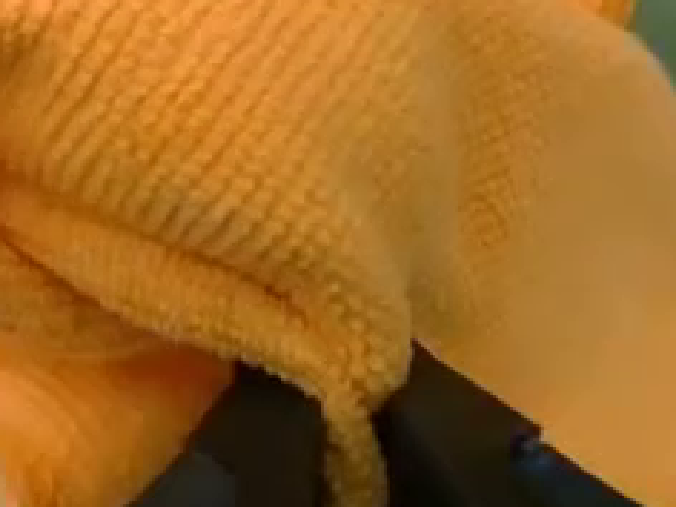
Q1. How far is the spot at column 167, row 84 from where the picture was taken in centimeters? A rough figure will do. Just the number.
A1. 9

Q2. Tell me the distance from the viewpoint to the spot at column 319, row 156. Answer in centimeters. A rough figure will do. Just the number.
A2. 9

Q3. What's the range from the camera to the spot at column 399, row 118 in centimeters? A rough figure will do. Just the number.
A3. 10

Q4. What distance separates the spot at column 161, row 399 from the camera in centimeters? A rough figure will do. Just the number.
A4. 10

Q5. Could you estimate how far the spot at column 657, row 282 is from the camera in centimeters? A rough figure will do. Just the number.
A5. 14

